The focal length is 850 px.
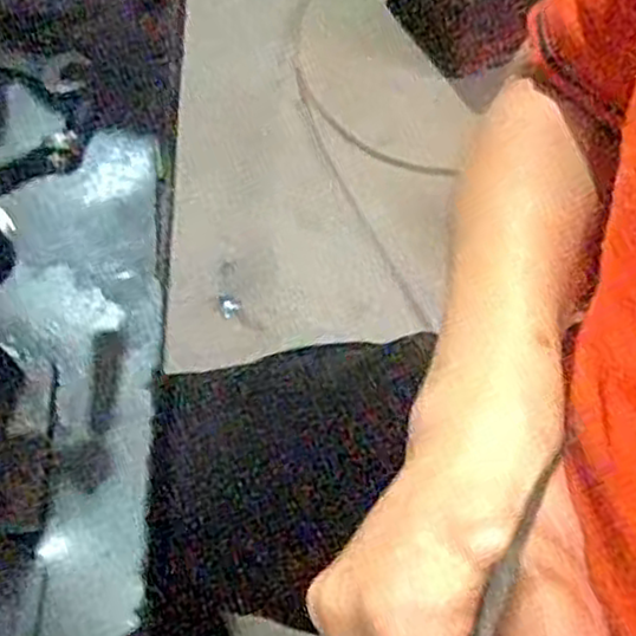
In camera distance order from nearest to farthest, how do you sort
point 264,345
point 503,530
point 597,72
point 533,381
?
point 503,530 < point 533,381 < point 597,72 < point 264,345

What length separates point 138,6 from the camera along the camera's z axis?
0.556 m

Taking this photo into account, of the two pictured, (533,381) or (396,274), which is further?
(396,274)

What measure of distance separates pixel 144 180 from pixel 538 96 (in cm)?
22.9

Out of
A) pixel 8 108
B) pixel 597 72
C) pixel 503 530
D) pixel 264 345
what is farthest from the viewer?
pixel 264 345

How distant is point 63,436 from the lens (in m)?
0.395

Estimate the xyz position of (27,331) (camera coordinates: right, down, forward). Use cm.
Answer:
(-14.5, 0.7, 41.6)

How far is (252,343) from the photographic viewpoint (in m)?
1.143

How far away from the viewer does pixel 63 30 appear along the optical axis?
0.535 m

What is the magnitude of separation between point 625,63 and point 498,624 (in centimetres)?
20.7

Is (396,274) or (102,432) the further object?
(396,274)

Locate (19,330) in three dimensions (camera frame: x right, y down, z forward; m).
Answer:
(-0.148, 0.006, 0.414)

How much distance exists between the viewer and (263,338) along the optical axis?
1.151 meters

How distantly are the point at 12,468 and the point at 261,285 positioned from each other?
78.9 cm

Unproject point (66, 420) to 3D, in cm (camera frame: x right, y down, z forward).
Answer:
(-11.9, 4.8, 39.9)

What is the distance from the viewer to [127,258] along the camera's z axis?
17.92 inches

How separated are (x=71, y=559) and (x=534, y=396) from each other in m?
0.209

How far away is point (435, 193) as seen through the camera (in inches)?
50.52

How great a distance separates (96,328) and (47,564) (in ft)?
0.384

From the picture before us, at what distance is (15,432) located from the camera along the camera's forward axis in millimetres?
389

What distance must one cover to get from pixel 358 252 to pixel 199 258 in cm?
23.6

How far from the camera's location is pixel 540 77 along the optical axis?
14.76 inches
